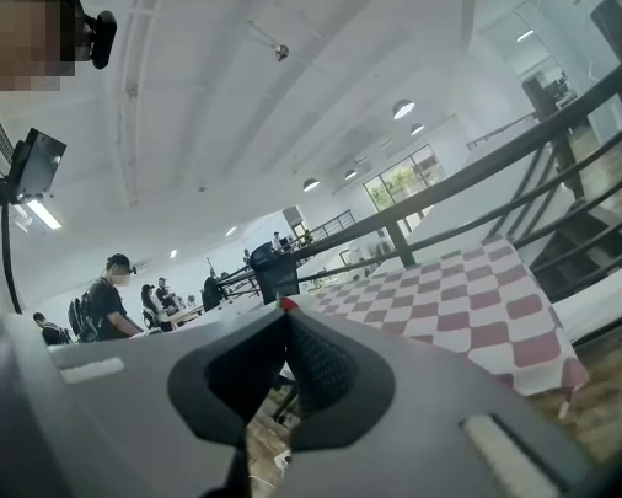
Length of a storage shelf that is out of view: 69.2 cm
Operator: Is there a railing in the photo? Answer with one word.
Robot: Yes
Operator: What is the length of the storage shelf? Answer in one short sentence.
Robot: The storage shelf is 69.2 cm long.
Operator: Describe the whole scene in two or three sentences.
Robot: A gripper is in the foreground of a bright indoor space with a high white ceiling and hanging lamps. A table with a checkered cloth stands beside a dark railing on the right. Several people are at the left and in the background, including one in a dark cap with a backpack.
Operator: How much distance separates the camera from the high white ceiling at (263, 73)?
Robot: 229 cm
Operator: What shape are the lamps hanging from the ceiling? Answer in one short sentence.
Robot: The hanging lamps are dome-shaped.
